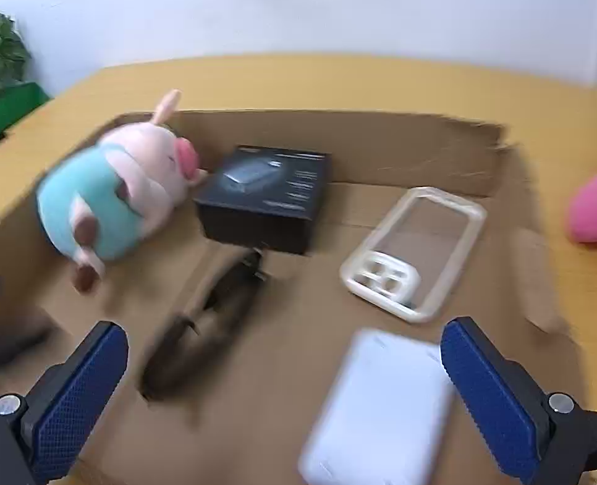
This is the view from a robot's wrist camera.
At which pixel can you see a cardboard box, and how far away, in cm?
column 406, row 147, 34.9 centimetres

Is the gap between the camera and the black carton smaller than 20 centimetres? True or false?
false

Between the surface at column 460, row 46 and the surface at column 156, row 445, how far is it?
Approximately 83.9 centimetres.

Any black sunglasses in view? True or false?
true

